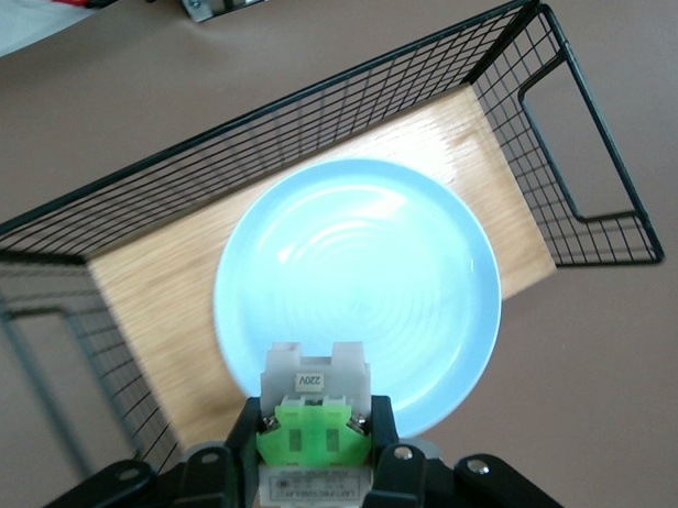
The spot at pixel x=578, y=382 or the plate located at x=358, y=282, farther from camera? My answer is the spot at pixel x=578, y=382.
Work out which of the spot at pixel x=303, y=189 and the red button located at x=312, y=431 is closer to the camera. The red button located at x=312, y=431, I think.
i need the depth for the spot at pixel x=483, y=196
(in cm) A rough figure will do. It's about 30cm away.
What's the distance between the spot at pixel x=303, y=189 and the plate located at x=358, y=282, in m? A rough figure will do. About 0.07m, straight-line.
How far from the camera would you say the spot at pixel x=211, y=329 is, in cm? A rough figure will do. It's 28cm away.
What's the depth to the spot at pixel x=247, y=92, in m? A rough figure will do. The depth is 0.43m.
